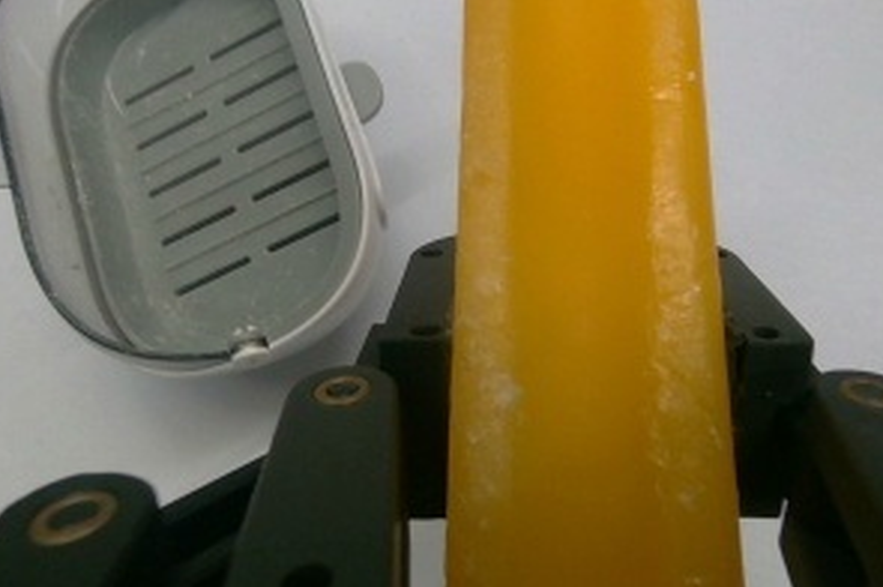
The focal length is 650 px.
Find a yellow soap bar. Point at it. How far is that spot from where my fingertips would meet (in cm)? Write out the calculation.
Where the fingertips would meet: at (555, 277), depth ≈ 10.8 cm
Yellow soap bar: at (594, 555), depth ≈ 6.9 cm
Forward = object depth - fingertip depth = 6.9 - 10.8 = -3.9 cm
Right of the fingertips ≈ 0.2 cm
Down from the fingertips ≈ 3.1 cm
Straight-line distance = √(forward² + right² + down²) = √((-3.9)² + 0.2² + 3.1²) = 5.0 cm
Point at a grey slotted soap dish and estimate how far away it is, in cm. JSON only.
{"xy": [199, 205], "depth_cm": 18.9}
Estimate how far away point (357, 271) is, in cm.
16.6
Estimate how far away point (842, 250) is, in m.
0.23
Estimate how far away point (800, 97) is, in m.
0.24
